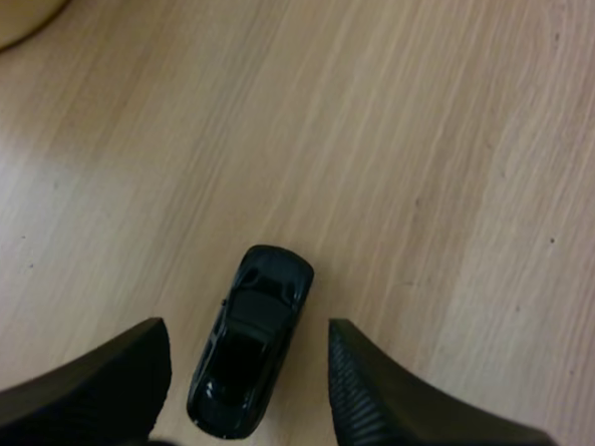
The small black toy car near [251, 351] is how far from the camera? Roughly is fine. 14 cm.
Estimate, in the real 3D scene, the distance from the point at [261, 67] to the small black toy car near [251, 351]. Roughly is fine. 12 cm.
Need depth of the point at [65, 339] from the camera. Roughly is fine. 16 cm.
Estimate the distance between the camera and the point at [113, 5]. Roughly is fine. 18 cm.
What distance separates the point at [434, 239] from the camera? Roughly is fine. 16 cm.
Between the point at [79, 251] and the point at [377, 431], which is further from where the shot was taken? The point at [79, 251].
How distant is the point at [65, 339] from the point at [434, 239]? Roughly is fine. 16 cm.
